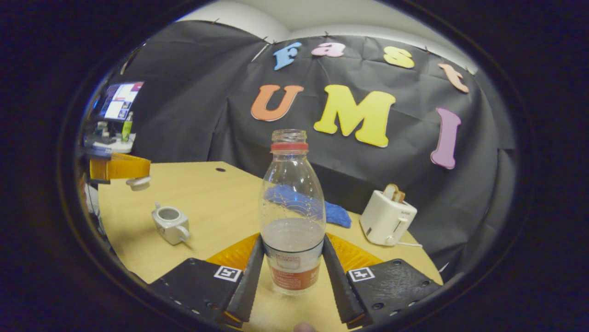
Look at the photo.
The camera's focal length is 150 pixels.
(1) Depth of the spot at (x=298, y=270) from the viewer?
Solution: Looks like 0.114 m.
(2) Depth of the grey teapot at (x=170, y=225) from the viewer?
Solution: Looks like 0.169 m.
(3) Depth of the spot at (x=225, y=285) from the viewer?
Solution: Looks like 0.055 m.
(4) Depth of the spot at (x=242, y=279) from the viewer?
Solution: Looks like 0.069 m.
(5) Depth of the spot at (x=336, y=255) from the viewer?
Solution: Looks like 0.101 m.
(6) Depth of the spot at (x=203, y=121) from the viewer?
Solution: Looks like 0.869 m.
